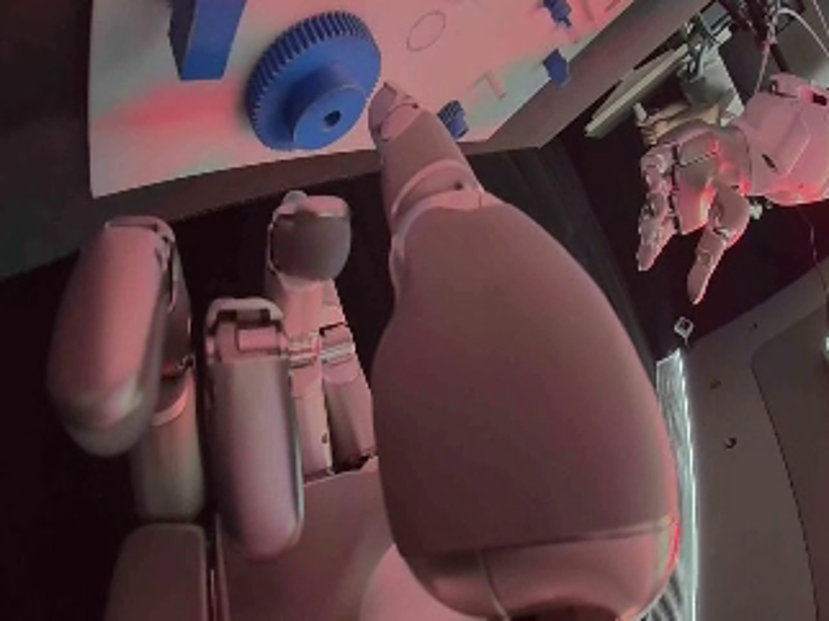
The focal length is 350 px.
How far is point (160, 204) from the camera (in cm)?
15.2
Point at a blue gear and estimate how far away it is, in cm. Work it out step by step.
Position in the image: (317, 78)
Edge pixels: (259, 138), (366, 31)
Span in the image = √((366 − 259)² + (138 − 31)²) = 151 px
Real span ≈ 5.6 cm
Distance from the camera = focal length × real span / span in the image = 350 × 5.6 / 151 = 13.0 cm
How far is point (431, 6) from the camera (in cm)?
14.4
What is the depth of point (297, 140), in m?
0.135
